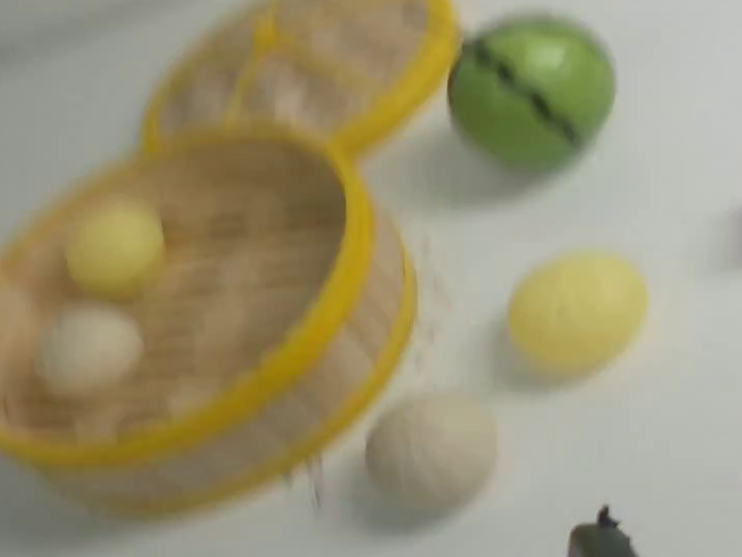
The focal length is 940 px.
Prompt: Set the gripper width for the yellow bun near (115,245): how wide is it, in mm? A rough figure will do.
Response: 60

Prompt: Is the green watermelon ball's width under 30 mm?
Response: No

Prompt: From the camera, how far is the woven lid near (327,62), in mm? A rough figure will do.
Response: 545

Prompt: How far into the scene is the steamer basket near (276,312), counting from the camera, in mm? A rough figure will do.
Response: 433

